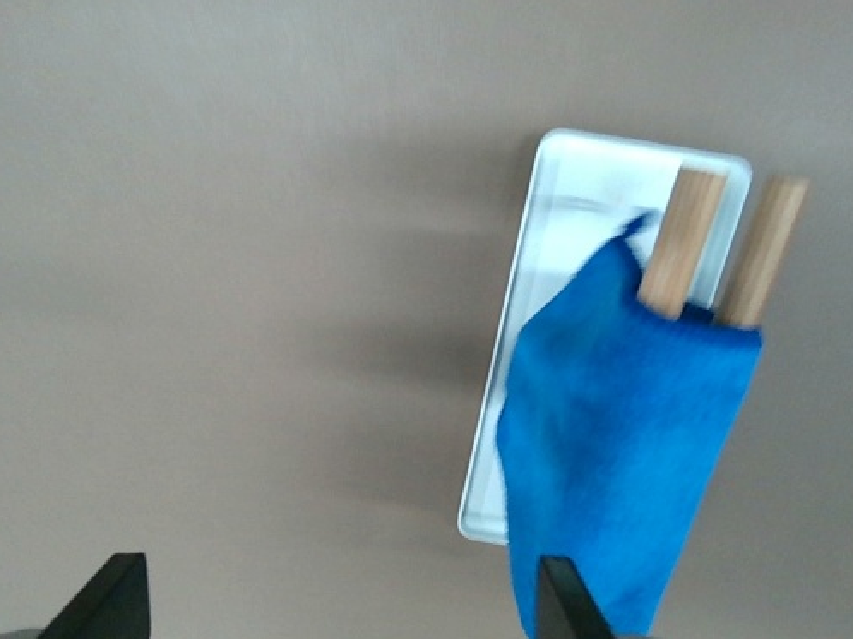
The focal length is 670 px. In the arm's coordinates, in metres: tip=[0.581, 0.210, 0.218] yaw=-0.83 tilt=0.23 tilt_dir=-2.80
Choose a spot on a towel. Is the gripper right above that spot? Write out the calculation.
Towel: pixel (624, 398)
Spot straight below the gripper: (401, 338)
Error right in the image ~ 0.089 m
Error up in the image ~ 0.019 m (measured parallel to the ground, though from here the point appears below the landing spot)
Image right, in the arm's axes = (cos(yaw), sin(yaw)) = (cos(-0.83), sin(-0.83)) = (0.675, -0.738)
Image up, in the arm's axes = (-sin(yaw), cos(yaw)) = (0.738, 0.675)
Move = error right * image right + error up * image up = 0.089 * (0.675, -0.738) + 0.019 * (0.738, 0.675) = (0.074, -0.053) m
Goal = tip + move = (0.581, 0.210) + (0.074, -0.053) = (0.655, 0.157) m
Length of the move = sqrt(0.074**2 + (-0.053)**2) = 0.091 m
Lined up (within 0.02 m)? 0.091 >= 0.02, so no
